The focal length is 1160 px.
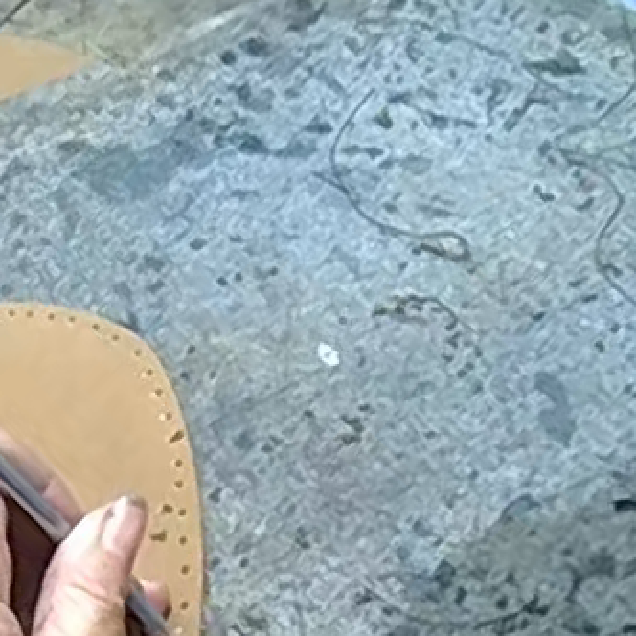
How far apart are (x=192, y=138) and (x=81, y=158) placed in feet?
0.130

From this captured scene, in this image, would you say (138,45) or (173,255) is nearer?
(173,255)

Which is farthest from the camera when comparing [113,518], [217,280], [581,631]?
[217,280]

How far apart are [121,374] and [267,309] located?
0.168 feet

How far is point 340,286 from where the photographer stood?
36.5 cm

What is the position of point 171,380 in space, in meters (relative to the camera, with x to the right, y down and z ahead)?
(-0.043, 0.018, 0.339)

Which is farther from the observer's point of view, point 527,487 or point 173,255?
point 173,255

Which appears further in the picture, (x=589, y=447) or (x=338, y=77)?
(x=338, y=77)

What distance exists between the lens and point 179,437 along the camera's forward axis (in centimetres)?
32.2

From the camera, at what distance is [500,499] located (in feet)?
1.045

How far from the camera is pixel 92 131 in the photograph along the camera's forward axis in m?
0.404

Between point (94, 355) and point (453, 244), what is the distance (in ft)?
0.397

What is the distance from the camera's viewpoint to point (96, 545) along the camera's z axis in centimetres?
24.5

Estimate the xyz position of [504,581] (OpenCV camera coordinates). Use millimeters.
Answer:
(47, 67, 302)

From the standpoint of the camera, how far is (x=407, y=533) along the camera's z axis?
31.0cm

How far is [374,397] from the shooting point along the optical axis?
1.109 ft

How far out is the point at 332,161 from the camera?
0.404m

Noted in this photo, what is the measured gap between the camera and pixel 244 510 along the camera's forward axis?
1.022ft

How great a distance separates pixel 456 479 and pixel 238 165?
140 mm

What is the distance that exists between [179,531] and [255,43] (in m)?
0.211

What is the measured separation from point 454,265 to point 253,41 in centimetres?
12.9

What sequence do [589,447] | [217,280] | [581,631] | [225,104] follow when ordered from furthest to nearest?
[225,104], [217,280], [589,447], [581,631]

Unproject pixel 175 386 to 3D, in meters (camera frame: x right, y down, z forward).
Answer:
(-0.042, 0.020, 0.338)
